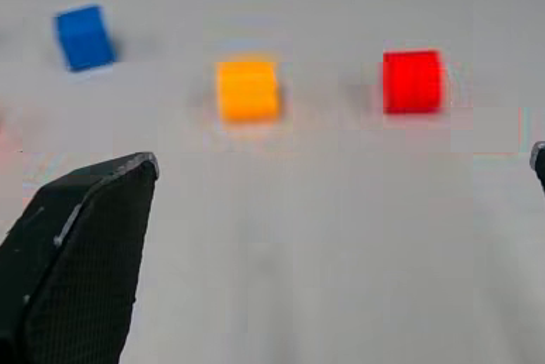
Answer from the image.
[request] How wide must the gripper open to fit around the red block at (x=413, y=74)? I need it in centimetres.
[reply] Approx. 2.9cm.
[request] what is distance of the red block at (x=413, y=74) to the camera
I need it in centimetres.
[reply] Approx. 27.6cm.
